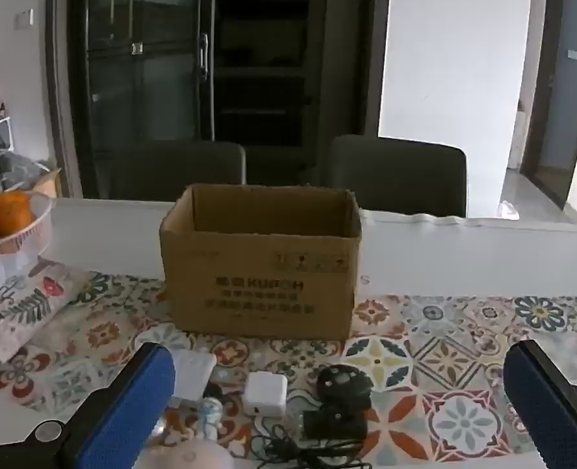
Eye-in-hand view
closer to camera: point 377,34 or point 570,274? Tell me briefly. The nearer one is point 570,274.
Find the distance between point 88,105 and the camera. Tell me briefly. Roughly 1.75 m.
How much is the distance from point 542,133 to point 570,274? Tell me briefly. Roughly 3.36 m in a straight line.
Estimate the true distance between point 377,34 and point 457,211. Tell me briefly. It comes to 0.85 m.
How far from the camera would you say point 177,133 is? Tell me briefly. Roughly 1.81 m from the viewpoint.
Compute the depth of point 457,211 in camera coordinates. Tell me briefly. I'd estimate 0.96 m.
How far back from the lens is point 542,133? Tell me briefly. Estimated at 3.19 m.
